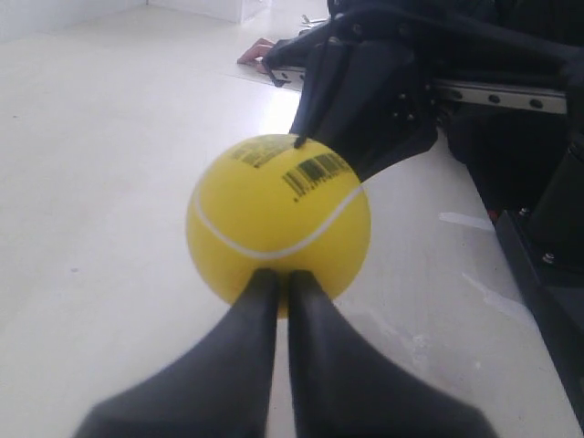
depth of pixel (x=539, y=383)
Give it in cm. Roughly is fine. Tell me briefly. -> Seen from the camera, pixel (x=539, y=383) lies at a depth of 30 centimetres.
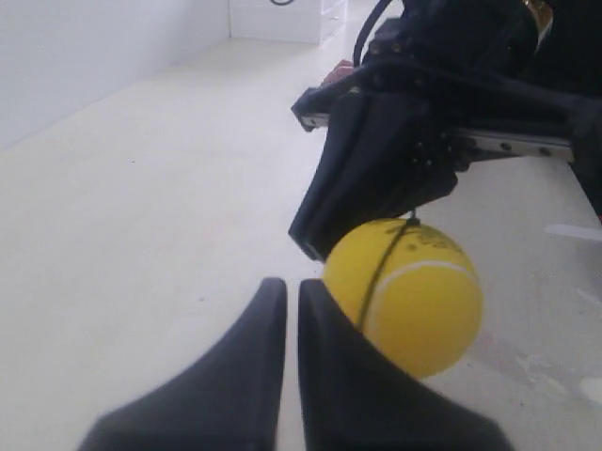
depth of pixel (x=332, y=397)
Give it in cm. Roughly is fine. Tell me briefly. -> Seen from the camera, pixel (x=332, y=397) lies at a depth of 6 centimetres.
